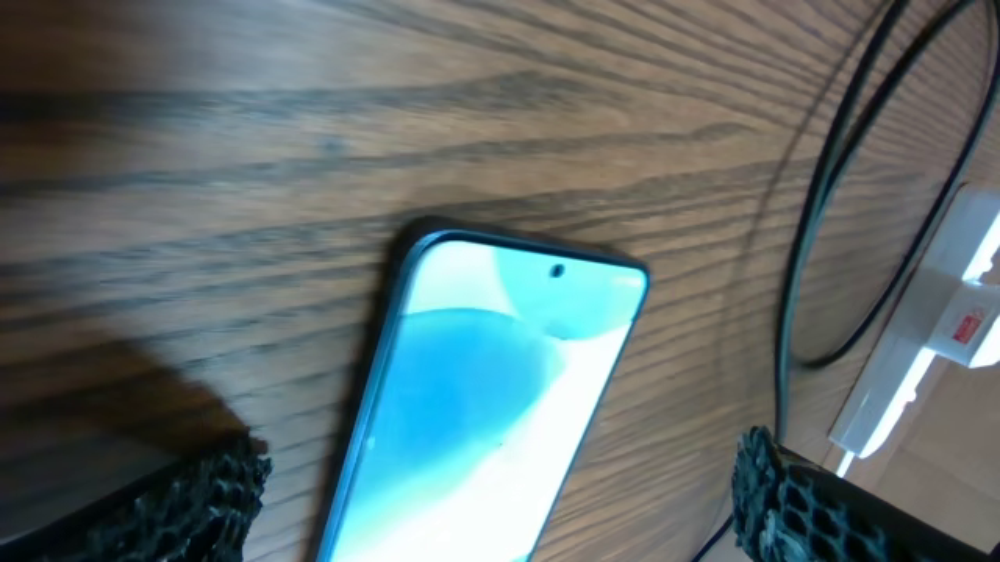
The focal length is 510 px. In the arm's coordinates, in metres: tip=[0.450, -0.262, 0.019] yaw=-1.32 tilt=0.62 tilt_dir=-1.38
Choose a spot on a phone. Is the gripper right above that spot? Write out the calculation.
Phone: at (511, 311)
Spot straight below the gripper: (440, 398)
Error right in the image ≈ 0.019 m
Error up in the image ≈ 0.016 m
Image right, in the arm's axes = (cos(yaw), sin(yaw)) = (cos(-1.32), sin(-1.32)) = (0.248, -0.969)
Image up, in the arm's axes = (-sin(yaw), cos(yaw)) = (0.969, 0.248)
Move = error right * image right + error up * image up = 0.019 * (0.248, -0.969) + 0.016 * (0.969, 0.248) = (0.020, -0.014) m
New position = tip + move = (0.450, -0.262) + (0.020, -0.014) = (0.470, -0.276) m
Distance to move = sqrt(0.020^2 + (-0.014)^2) = 0.024 m
Lined up (within 0.02 m)? 0.024 >= 0.02, so no
